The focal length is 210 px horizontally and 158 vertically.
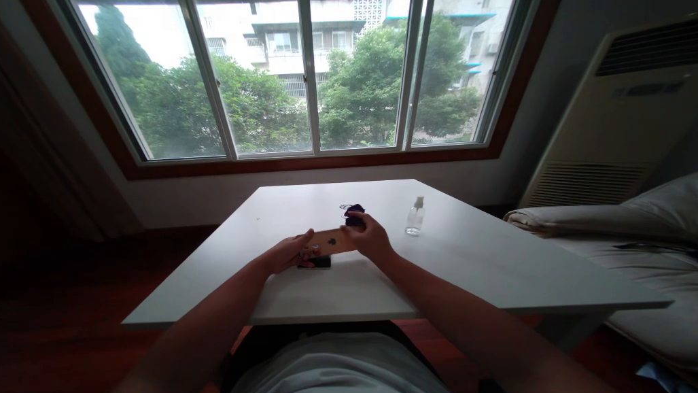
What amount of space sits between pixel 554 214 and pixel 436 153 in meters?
1.059

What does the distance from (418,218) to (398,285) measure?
0.298 m

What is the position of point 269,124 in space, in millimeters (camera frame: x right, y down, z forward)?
(-3006, -3595, 7986)

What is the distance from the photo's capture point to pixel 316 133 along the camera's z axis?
173.2 cm

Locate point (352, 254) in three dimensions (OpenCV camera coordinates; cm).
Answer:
(0.8, 18.8, 50.6)

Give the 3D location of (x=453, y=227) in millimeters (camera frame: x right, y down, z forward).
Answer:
(304, 123, 669)

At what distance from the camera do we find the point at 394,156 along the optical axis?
2.062 metres

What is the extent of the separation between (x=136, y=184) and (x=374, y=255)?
2445 mm

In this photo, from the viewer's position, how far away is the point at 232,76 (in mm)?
5748

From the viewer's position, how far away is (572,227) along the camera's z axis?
4.779 feet

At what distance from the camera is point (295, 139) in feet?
25.778

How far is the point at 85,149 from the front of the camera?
58.16 inches

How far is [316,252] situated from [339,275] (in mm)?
83

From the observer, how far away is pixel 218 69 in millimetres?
5562

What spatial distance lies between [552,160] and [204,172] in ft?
9.372

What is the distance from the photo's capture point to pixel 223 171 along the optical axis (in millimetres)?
1779

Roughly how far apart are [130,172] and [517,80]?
329.3 centimetres

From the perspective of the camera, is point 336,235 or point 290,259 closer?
point 290,259

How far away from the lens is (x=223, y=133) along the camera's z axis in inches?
62.83
